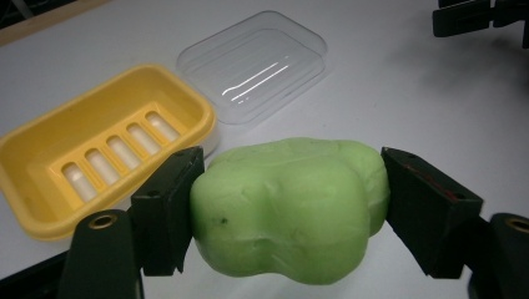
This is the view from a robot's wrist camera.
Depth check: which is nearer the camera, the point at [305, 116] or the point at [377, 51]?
The point at [305, 116].
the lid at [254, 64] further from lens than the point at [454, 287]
Yes.
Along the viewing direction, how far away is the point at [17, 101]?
About 0.242m.
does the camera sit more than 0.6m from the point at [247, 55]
No.
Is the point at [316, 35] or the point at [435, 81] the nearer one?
The point at [435, 81].
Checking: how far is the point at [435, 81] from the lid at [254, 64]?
About 0.180m.
